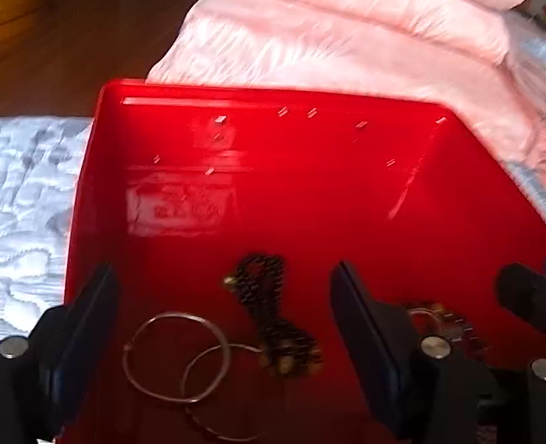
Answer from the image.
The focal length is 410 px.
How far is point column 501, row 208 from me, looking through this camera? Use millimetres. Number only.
239

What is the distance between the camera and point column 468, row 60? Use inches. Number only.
30.4

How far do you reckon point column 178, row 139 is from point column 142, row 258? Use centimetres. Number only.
8.3

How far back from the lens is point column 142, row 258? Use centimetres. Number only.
21.5

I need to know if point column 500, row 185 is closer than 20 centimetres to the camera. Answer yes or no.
no

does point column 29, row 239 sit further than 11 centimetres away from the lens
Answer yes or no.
yes

